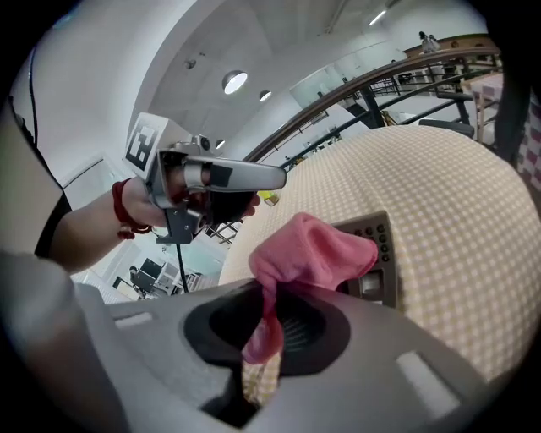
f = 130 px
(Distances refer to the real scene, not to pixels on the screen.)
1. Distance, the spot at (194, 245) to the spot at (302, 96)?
The real-world distance between the spot at (194, 245) and the spot at (302, 96) is approximately 7983 millimeters.
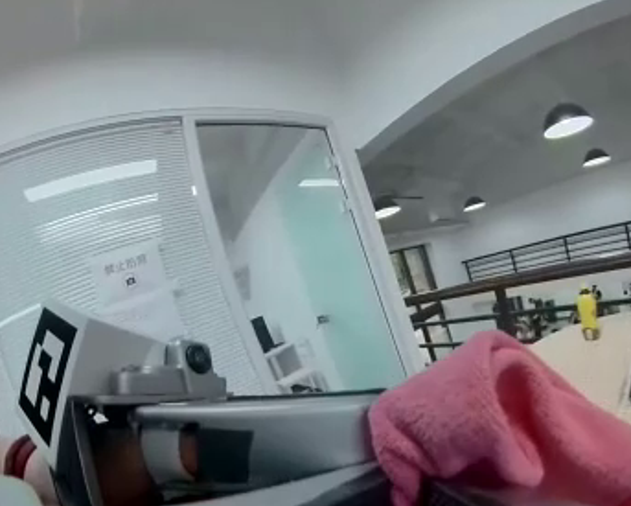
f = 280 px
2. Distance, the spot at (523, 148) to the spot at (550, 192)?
The real-world distance between the spot at (523, 148) and the spot at (550, 192) is approximately 1853 millimeters.
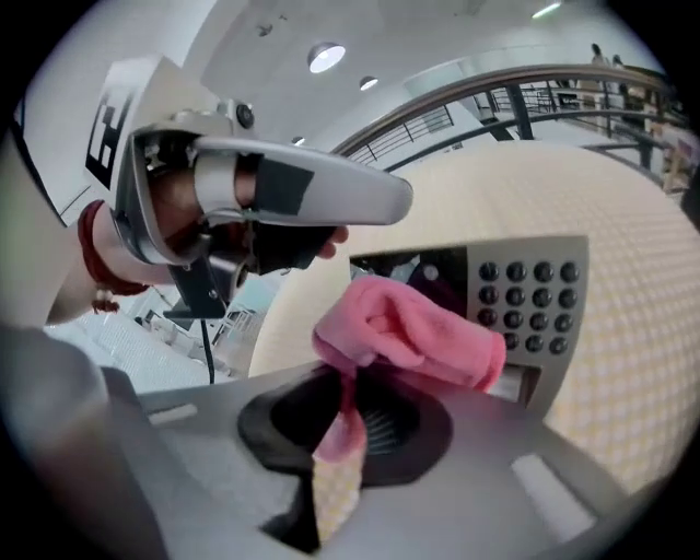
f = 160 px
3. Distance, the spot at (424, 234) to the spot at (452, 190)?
The real-world distance between the spot at (424, 234) and the spot at (452, 190) is approximately 161 millimeters.
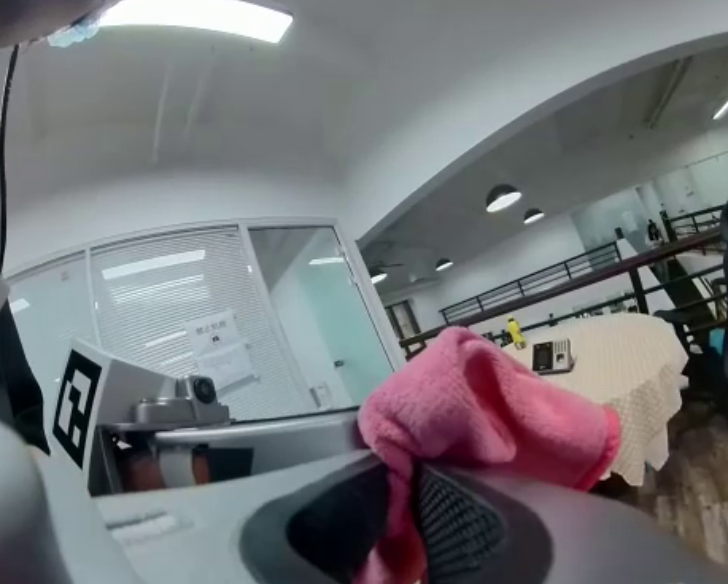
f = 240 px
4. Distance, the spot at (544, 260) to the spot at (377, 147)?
The real-world distance between the spot at (544, 260) and the spot at (377, 147) is approximately 6992 millimeters.
